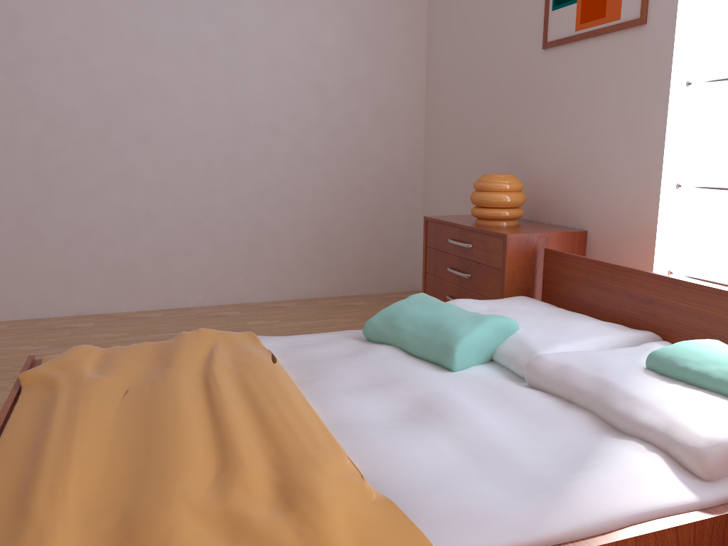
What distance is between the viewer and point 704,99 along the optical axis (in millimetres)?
2370

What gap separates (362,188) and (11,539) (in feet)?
11.0

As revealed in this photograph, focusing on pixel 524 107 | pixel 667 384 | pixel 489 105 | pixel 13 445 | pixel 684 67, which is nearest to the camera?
pixel 13 445

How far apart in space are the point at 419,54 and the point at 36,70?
2289mm

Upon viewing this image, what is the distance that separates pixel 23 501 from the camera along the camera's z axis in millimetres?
1140

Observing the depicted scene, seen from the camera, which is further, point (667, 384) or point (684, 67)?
point (684, 67)

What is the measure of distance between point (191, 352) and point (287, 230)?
2176mm

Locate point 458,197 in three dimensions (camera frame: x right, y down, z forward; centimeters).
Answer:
(58, -46, 387)

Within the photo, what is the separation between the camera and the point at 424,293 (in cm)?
230

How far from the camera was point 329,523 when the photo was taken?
1031mm

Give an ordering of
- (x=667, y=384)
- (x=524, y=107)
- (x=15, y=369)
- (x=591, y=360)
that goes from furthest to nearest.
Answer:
(x=524, y=107) → (x=15, y=369) → (x=591, y=360) → (x=667, y=384)

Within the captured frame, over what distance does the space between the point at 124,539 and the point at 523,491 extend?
727mm

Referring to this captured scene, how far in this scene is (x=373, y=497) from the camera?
115 cm

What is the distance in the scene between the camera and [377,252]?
169 inches

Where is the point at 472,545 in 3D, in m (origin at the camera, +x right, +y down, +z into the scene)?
(0.18, 0.46, 1.06)

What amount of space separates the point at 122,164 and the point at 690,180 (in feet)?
9.64

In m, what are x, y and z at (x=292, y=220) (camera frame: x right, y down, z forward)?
(-0.46, -0.34, 4.05)

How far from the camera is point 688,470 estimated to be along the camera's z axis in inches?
51.0

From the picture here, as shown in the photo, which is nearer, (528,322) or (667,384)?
(667,384)

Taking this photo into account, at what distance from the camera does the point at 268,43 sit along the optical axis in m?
3.81

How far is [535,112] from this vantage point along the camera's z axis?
3080 mm

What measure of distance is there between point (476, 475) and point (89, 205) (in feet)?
10.0

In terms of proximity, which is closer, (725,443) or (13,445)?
(725,443)
